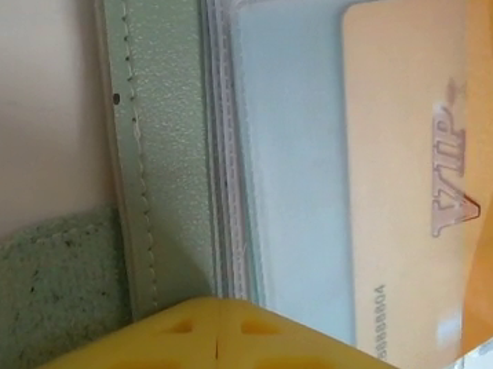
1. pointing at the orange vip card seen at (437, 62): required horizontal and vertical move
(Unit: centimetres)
right 4.3 / up 3.6
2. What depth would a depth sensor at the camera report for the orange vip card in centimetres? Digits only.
10.7
